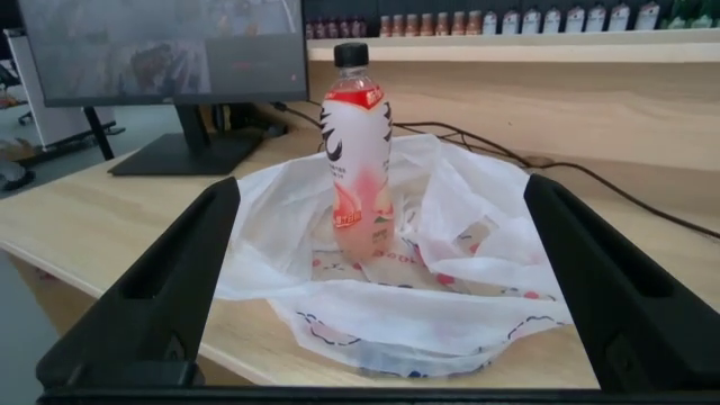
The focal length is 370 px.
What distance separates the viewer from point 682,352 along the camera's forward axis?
6.3 cm

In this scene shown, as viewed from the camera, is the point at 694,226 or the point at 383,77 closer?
the point at 694,226

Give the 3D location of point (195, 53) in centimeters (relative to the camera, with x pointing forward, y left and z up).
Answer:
(59.6, 26.7, 24.1)

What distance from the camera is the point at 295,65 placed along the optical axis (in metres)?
0.58

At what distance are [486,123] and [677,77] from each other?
0.803 feet

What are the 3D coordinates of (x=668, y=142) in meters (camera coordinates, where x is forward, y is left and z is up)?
(0.510, -0.434, 0.082)

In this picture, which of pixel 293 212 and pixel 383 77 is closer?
pixel 293 212

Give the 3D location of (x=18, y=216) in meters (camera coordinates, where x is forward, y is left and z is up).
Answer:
(0.556, 0.519, -0.024)

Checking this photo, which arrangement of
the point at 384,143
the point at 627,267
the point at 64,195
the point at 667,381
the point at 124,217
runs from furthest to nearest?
1. the point at 64,195
2. the point at 124,217
3. the point at 384,143
4. the point at 627,267
5. the point at 667,381

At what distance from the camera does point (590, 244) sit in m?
0.09

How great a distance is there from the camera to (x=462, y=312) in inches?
10.74

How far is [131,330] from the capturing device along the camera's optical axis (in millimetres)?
67

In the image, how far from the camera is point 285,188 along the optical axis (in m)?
0.41

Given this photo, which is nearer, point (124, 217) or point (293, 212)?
point (293, 212)

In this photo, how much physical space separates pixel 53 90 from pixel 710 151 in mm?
1020

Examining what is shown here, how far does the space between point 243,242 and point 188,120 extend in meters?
0.41

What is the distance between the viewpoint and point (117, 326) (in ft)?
0.22

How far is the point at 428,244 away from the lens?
367mm

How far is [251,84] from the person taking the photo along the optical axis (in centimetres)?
59.8

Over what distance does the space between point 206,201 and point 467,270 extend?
28.5cm

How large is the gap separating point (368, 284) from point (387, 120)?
0.15m

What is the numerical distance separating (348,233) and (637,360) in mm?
311

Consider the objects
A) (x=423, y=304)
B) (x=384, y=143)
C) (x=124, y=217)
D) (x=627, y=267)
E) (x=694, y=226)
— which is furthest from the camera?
(x=124, y=217)
